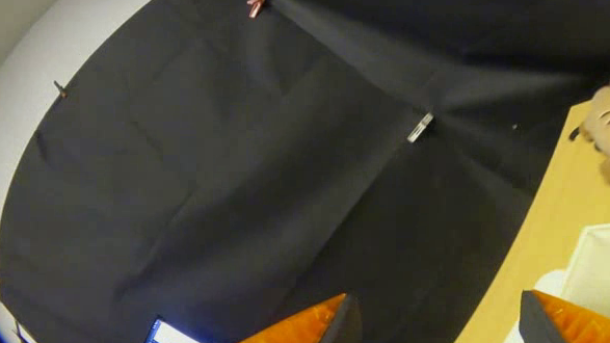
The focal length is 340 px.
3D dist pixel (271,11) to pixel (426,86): 63.7 centimetres
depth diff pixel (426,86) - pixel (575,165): 42.6 centimetres
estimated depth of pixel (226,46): 106.5 centimetres
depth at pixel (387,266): 89.0 centimetres
